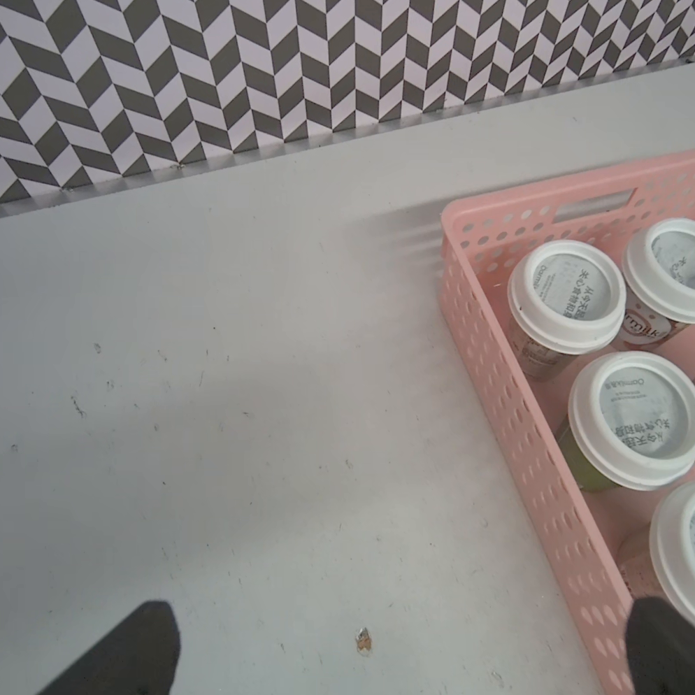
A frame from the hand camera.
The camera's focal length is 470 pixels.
If someone accidentally deleted half the image and the yogurt cup at (681, 266) survived, which half went, left or right? Return JSON.
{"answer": "left"}
Imagine looking back at the camera from the far side of the scene. Would the yogurt cup at (681, 266) be on your right or left compared to the white-lidded cup at (564, 289)? Return JSON.
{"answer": "left"}
